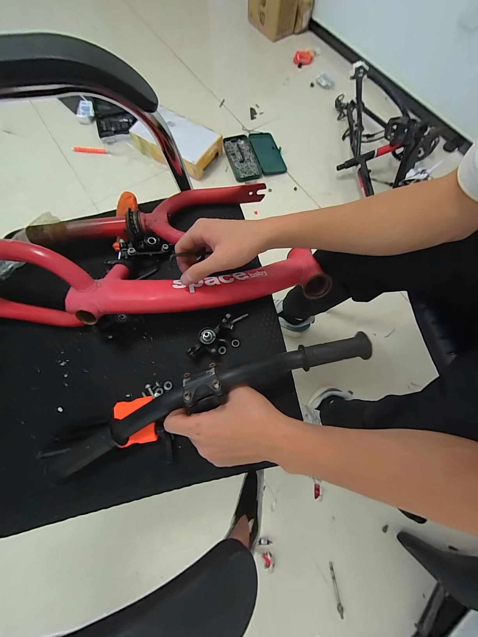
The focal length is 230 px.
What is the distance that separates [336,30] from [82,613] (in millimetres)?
2512

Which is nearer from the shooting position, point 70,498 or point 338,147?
point 70,498

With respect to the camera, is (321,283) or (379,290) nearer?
(321,283)

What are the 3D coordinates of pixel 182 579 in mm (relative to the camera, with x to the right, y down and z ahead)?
(-33, 155, 137)

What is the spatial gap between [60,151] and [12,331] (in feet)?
3.755

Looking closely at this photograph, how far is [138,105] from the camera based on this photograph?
0.287 m

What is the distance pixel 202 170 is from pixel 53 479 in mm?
1099

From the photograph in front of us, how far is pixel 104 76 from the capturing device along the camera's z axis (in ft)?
0.825

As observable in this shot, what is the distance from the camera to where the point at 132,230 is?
0.359m

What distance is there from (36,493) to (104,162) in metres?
1.227

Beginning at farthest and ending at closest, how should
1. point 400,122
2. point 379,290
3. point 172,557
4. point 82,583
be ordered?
point 400,122 → point 172,557 → point 82,583 → point 379,290

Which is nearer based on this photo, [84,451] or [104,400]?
[84,451]

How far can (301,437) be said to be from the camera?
229mm

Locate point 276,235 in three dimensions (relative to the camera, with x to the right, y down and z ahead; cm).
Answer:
(4.6, -10.2, 28.3)

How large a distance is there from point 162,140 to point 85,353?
338 mm

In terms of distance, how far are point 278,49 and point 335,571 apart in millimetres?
2394

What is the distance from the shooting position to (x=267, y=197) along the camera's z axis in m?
1.019

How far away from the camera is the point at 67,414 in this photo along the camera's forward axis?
0.315 metres

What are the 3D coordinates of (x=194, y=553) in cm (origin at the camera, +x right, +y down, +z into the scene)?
(-12.8, 67.4, 66.2)

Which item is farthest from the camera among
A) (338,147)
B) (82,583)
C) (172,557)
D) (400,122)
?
(338,147)

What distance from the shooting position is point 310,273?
37.4 cm

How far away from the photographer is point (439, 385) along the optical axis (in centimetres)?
37.0

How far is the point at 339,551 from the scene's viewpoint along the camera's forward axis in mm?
658
